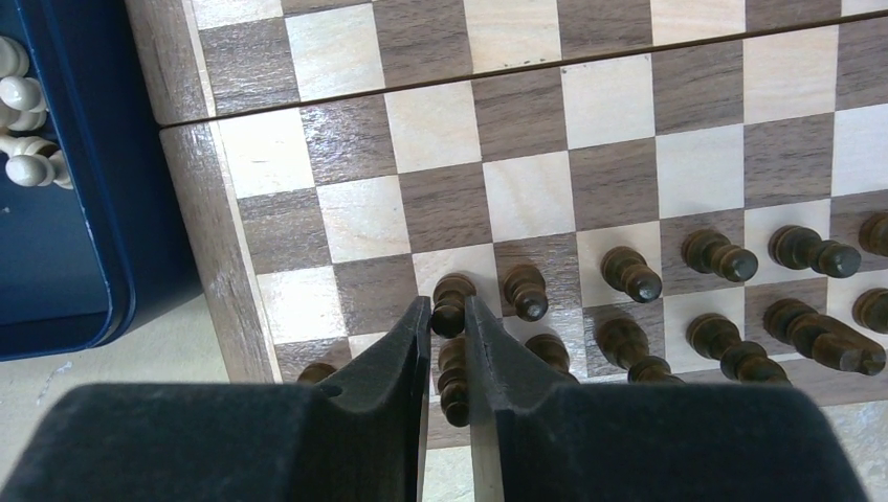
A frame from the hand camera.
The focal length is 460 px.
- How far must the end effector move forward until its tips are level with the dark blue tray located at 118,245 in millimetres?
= 12
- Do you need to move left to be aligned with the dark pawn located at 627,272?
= Nope.
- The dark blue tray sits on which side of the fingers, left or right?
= left
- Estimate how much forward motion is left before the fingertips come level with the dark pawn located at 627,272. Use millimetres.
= 8
